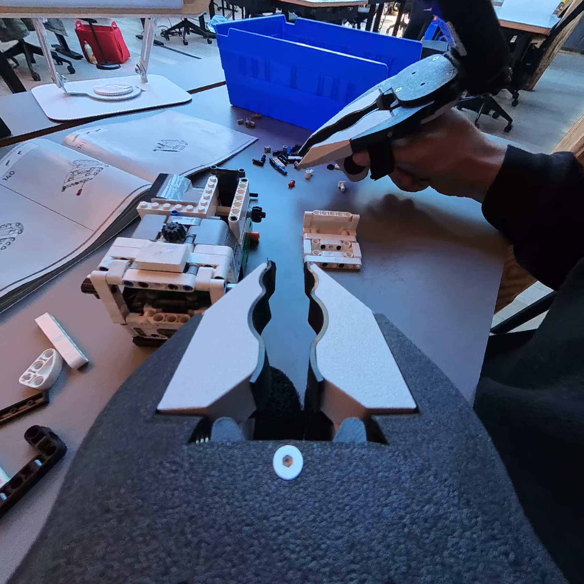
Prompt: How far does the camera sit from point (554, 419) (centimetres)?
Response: 13.8 centimetres

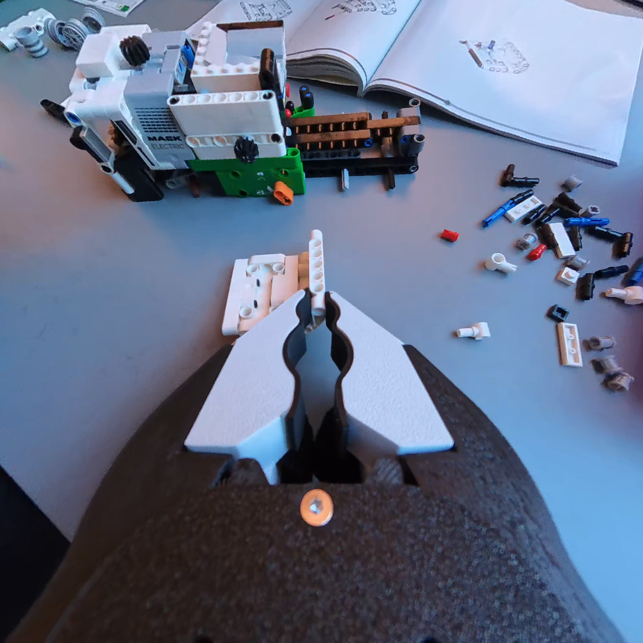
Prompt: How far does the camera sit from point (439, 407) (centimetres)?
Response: 7.3 centimetres

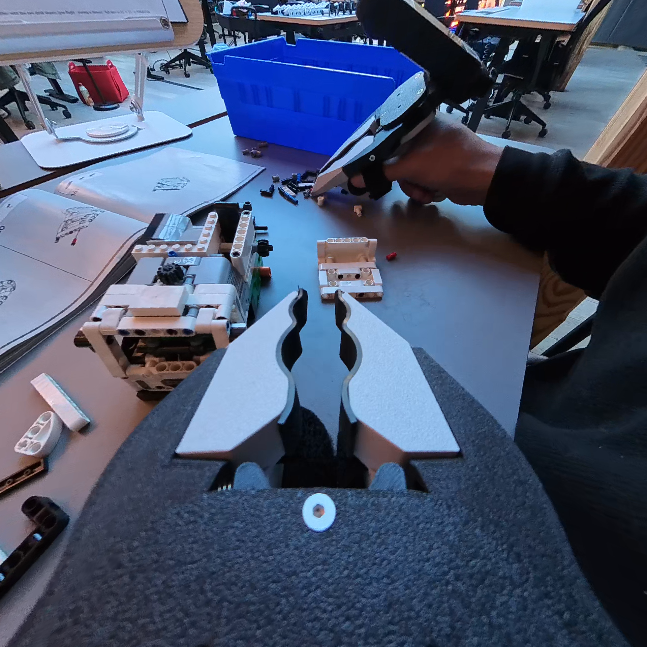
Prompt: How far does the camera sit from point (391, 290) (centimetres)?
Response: 24.7 centimetres

